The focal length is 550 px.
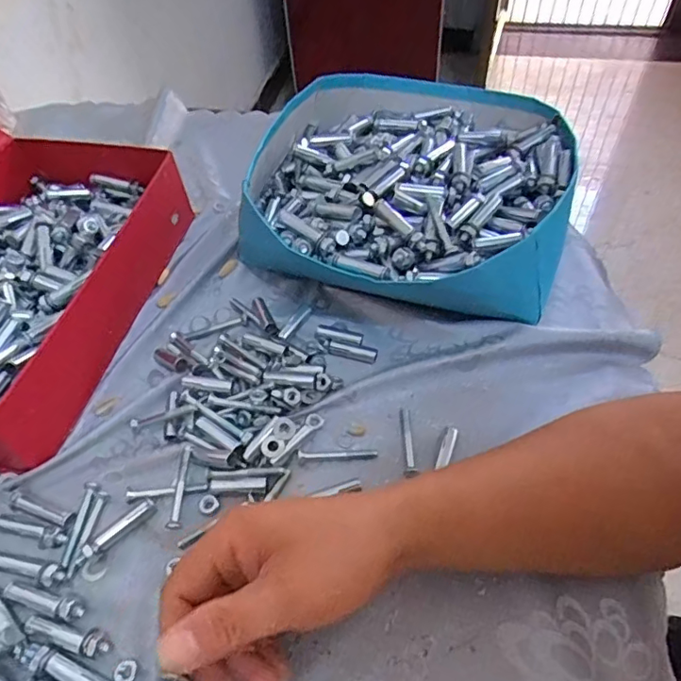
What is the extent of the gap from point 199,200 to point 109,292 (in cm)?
17.9

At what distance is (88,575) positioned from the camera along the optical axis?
0.352m

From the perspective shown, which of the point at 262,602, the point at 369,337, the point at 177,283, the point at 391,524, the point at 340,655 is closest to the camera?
the point at 262,602

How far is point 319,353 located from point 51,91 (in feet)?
2.983

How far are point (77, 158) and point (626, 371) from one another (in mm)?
544

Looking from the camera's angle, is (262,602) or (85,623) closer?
(262,602)

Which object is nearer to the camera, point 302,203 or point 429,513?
point 429,513

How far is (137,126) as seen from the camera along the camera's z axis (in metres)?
0.682

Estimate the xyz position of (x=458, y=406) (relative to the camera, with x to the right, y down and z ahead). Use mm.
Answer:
(90, 50, 419)

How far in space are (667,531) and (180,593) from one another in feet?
0.885

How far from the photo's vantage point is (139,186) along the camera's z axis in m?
0.542

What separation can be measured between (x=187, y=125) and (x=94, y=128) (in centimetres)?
11.6

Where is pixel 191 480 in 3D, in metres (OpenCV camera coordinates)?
(-0.107, 0.101, 0.394)

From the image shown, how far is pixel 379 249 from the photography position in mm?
419

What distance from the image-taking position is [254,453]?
392 millimetres

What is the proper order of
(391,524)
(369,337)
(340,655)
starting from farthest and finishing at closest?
(369,337)
(340,655)
(391,524)

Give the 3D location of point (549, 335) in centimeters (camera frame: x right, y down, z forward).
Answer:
(16.7, -0.4, 43.9)

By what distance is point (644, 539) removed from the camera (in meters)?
0.315

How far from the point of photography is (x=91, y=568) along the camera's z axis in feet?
1.165

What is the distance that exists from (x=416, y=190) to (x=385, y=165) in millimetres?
47

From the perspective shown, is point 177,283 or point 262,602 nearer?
point 262,602

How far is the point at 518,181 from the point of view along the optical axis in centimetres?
45.0

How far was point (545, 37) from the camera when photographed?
2336mm
